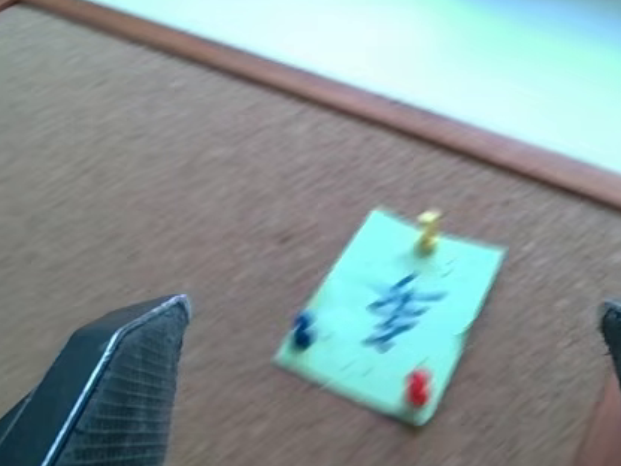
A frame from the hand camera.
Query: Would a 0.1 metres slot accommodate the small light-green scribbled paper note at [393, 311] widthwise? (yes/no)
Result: yes
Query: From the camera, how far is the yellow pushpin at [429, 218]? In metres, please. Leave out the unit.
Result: 0.217
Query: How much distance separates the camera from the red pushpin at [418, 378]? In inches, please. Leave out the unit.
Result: 7.0
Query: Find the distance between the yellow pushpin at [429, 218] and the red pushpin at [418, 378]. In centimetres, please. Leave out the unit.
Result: 6.6
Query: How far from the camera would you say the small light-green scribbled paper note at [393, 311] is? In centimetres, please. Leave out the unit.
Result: 19.7
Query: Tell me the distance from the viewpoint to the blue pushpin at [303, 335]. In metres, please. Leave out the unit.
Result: 0.193
